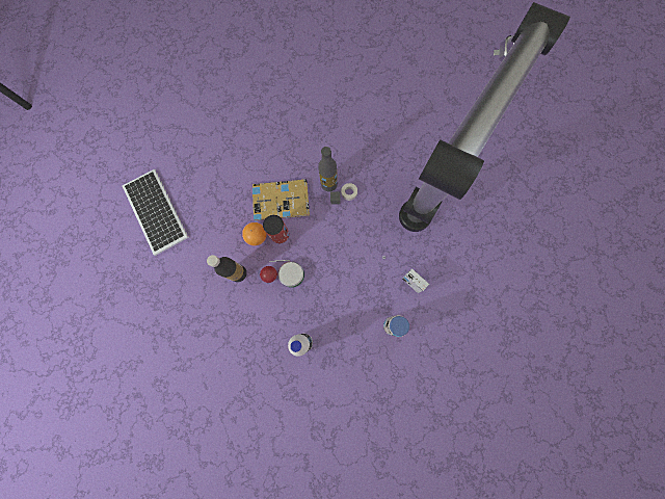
Where along the depth axis is the bottle near column 228, row 268, counting from the camera? I need it in cm. A rough figure will do.
97 centimeters

Estimate the distance that separates the can near column 291, row 273 and the book near column 281, row 200. I need it in cm. A rough figure will do.
27 centimeters

Range to the can near column 291, row 273? I need it in cm. A rough figure will do.
108 centimeters

Taking depth into account, what's the distance between the box near column 415, row 281 and the bottle near column 228, row 268? I need it in cm. A rough figure will do.
57 centimeters

I want to know how far the book near column 281, row 200 is from the camera. I need it in cm. A rough figure will do.
117 centimeters

What's the distance from my viewpoint to the box near column 415, row 281? I need it in cm. A rough figure will do.
102 centimeters

Where along the depth axis is the surface at column 164, row 207, counting from the camera? I need it in cm. A rough figure will do.
117 centimeters

